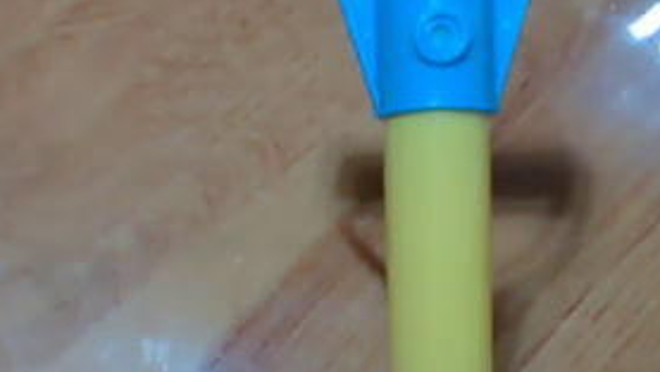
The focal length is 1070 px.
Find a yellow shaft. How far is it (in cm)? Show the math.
Position in the image: (439, 141)
Endpoints: (391, 334), (488, 333)
Size in pixels = √((488 − 391)² + (334 − 333)²) = 97 px
Real size ≈ 1.5 cm
Distance = focal length × real size ÷ size in pixels = 1070 × 1.5 ÷ 97 = 16.5 cm
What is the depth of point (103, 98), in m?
0.38
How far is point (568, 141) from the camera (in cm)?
37.0
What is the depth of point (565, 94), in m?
0.38
